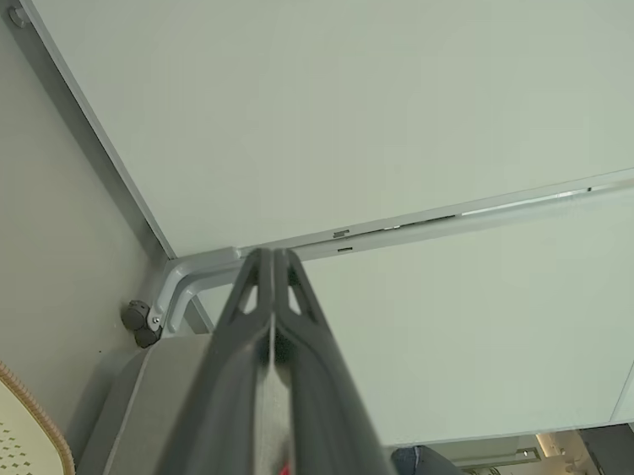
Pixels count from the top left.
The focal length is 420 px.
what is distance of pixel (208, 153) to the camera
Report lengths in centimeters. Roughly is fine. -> That's 82 centimeters.
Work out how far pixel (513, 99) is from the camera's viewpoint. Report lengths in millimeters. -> 790 millimeters from the camera.
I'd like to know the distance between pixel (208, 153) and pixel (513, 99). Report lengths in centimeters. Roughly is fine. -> roughly 58 centimeters
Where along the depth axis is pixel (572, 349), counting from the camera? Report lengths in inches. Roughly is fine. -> The depth is 50 inches.
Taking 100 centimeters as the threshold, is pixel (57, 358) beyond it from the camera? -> nope
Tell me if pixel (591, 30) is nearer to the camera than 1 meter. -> yep
